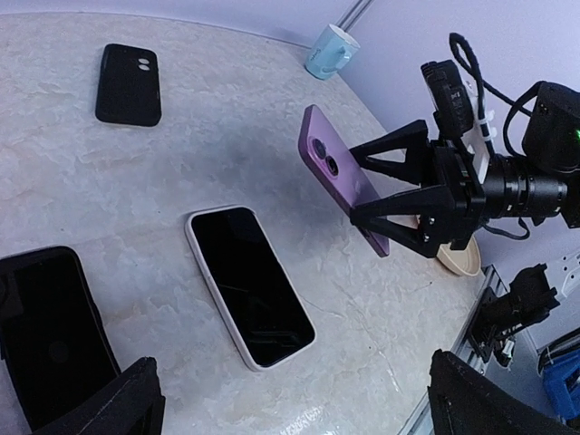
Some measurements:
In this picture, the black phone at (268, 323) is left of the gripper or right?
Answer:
left
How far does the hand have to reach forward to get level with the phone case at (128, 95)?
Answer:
about 28.2cm
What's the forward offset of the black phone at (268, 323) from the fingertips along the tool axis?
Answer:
about 13.2cm
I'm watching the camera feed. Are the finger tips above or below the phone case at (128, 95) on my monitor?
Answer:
below
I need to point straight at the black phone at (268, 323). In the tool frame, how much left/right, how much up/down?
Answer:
left 1.9cm / down 10.7cm
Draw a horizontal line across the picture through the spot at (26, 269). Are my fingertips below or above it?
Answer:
below
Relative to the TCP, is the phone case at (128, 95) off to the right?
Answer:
nope
